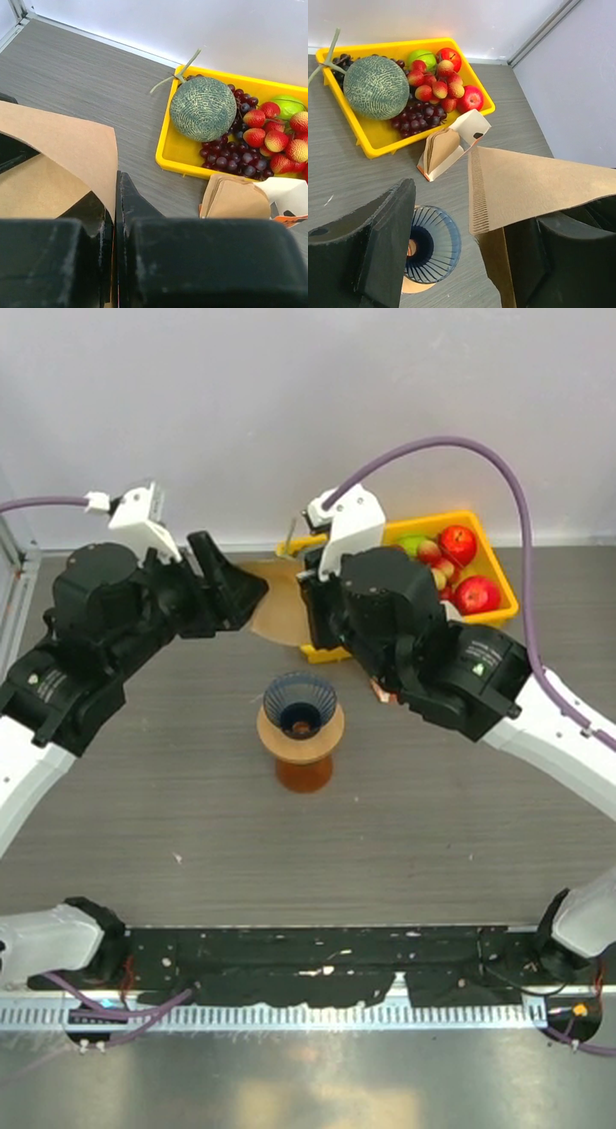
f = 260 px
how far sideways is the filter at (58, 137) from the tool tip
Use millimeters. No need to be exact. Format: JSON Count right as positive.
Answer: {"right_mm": -25}
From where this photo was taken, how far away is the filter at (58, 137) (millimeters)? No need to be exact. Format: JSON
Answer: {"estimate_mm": 121}
